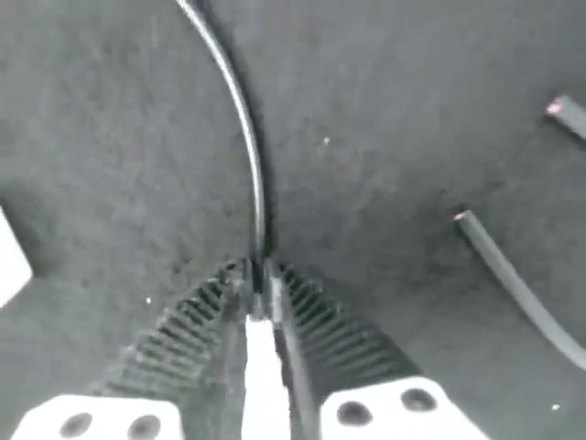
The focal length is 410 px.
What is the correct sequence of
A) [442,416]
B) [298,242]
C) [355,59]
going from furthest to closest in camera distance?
[298,242] → [355,59] → [442,416]

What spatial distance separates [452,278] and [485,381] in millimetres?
45

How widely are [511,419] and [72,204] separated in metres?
0.164

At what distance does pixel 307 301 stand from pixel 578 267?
0.082m

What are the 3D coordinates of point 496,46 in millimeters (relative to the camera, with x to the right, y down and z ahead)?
(50, -40, 100)

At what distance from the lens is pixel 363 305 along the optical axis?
131 millimetres

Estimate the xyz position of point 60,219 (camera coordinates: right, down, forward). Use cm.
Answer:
(-6.6, 0.2, 12.2)

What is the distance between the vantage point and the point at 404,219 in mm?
119

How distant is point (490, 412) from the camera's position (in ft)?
0.486

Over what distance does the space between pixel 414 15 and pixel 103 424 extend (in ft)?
0.347

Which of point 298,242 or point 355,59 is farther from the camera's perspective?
point 298,242

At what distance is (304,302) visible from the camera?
4.23 inches

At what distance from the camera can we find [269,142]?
11.1 cm

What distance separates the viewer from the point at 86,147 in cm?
11.3

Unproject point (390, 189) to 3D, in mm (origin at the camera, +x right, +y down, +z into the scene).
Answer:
(28, -7, 115)

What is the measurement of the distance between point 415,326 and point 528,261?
39mm

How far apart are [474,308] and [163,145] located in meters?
0.105

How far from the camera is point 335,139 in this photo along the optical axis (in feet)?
0.361

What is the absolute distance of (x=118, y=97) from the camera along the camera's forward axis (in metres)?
0.108

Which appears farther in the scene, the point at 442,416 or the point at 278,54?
the point at 278,54

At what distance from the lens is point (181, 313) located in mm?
101

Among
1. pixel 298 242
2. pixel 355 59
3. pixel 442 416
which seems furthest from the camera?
pixel 298 242

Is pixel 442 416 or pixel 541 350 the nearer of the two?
pixel 442 416
